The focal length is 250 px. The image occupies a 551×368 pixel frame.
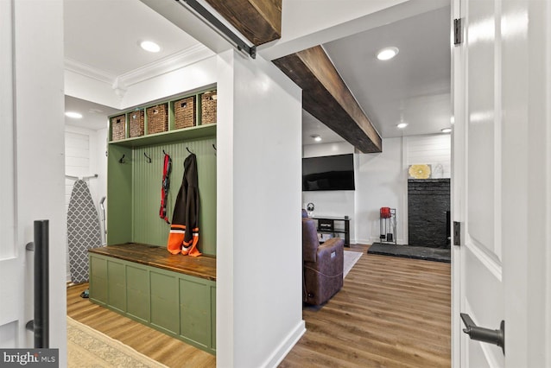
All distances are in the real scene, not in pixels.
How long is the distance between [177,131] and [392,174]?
17.7ft

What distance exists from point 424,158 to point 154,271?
5.96m

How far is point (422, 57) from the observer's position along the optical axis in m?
2.30

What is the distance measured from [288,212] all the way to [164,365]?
1.52 meters

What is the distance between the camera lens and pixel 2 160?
58 centimetres

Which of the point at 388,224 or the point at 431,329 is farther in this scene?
the point at 388,224

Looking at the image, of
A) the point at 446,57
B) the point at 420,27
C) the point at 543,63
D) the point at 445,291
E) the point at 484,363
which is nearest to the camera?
the point at 543,63

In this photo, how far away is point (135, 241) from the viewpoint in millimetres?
3216

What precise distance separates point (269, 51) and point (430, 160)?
5.47 metres

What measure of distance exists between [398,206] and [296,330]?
15.9ft

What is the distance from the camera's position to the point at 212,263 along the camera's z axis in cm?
230

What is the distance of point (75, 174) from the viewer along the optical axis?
371 centimetres

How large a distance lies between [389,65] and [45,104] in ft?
8.84

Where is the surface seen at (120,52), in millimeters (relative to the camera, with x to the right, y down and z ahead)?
(-1441, -1225, 2281)

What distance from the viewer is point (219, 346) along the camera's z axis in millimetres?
1500

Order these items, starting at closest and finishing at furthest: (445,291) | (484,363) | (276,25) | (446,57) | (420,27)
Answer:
(484,363)
(276,25)
(420,27)
(446,57)
(445,291)

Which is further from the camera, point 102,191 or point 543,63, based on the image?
point 102,191

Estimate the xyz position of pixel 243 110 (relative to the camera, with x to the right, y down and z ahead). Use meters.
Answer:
(-0.21, -0.47, 1.57)

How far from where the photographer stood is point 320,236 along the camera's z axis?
6076mm

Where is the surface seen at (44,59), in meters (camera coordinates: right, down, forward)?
(-0.62, -0.33, 0.66)

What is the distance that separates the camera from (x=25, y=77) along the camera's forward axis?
0.62 meters

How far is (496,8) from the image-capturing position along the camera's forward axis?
556 millimetres

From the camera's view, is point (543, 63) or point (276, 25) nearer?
point (543, 63)
